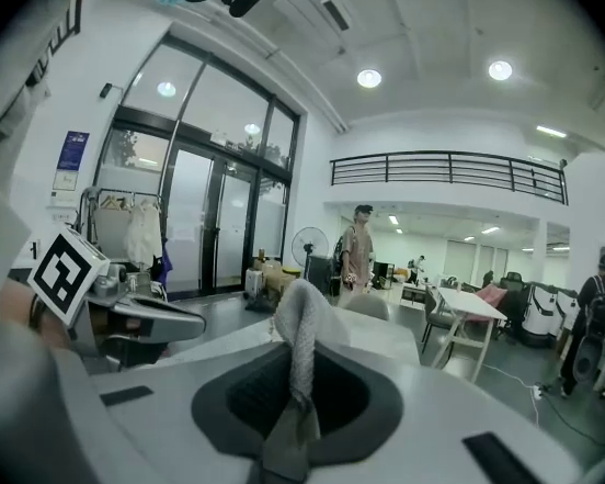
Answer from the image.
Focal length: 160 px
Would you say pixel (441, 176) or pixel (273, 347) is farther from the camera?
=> Pixel (441, 176).
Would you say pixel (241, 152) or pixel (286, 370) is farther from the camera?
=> Pixel (241, 152).
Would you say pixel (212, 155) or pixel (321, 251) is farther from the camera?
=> Pixel (321, 251).
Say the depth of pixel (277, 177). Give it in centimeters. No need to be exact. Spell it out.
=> Three hundred forty centimetres.
